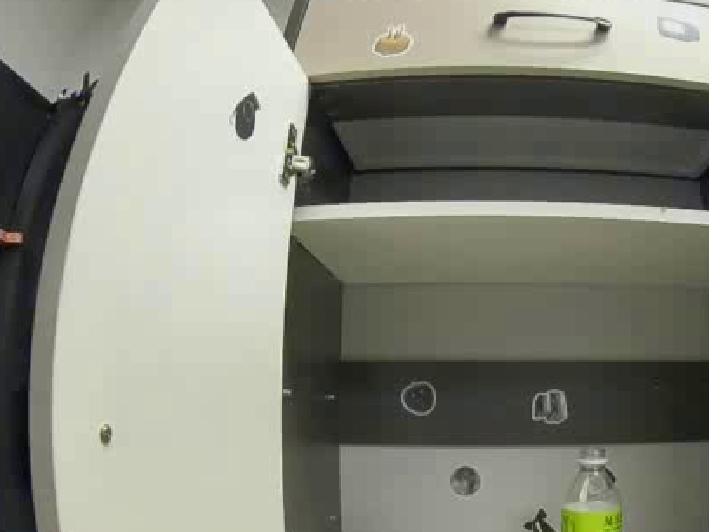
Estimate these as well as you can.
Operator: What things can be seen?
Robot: An open cabinet with a shelf, a drawer front with a dark handle, several stickers, and a bottle with a green label.
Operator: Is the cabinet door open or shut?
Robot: The cabinet door is open.
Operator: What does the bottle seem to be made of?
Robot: Clear plastic
Operator: What's the camera depth reading for pixel 72,294? A rough figure will do.
Robot: 8 inches
Operator: How far does the cabinet at 530,256 lie from the point of view of this shot? A rough figure will do.
Robot: 23 inches
